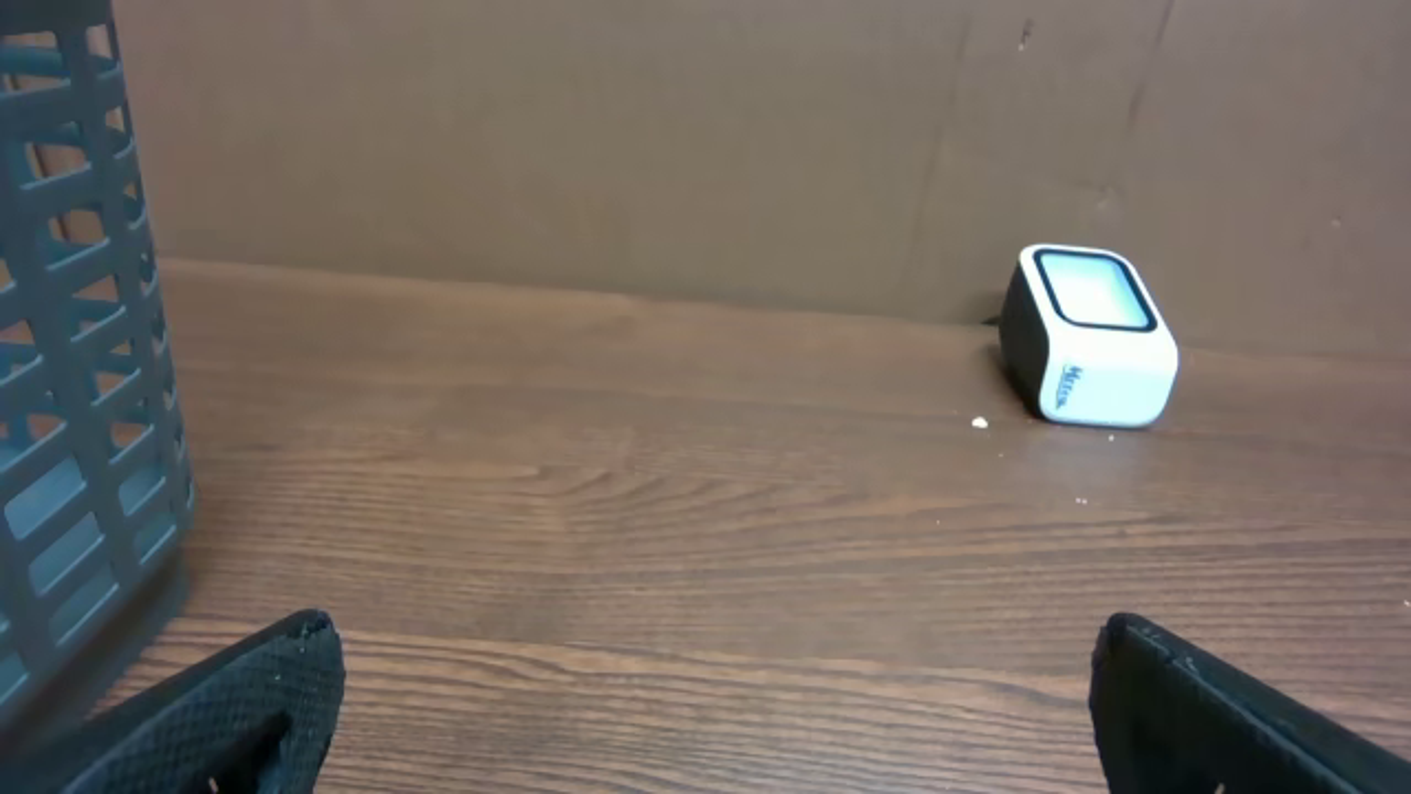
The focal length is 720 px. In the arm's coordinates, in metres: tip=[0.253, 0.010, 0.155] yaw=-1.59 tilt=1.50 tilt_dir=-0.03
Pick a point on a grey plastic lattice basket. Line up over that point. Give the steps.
Grey plastic lattice basket: at (95, 462)
Where the gripper would land: below the picture
Gap right in the picture ≈ -0.184 m
Gap up in the picture ≈ 0.116 m
Picture right, in the arm's axes = (cos(yaw), sin(yaw)) = (cos(-1.59), sin(-1.59)) = (-0.019, -1.000)
Picture up, in the arm's axes = (-sin(yaw), cos(yaw)) = (1.000, -0.019)
Move = gap right × picture right + gap up × picture up = -0.184 × (-0.019, -1.000) + 0.116 × (1.000, -0.019) = (0.119, 0.182) m
New position = tip + move = (0.253, 0.010) + (0.119, 0.182) = (0.372, 0.192) m
Length of the move = √(0.119² + 0.182²) = 0.217 m
Lined up before moving (within 0.02 m)? 0.217 ≥ 0.02, so no
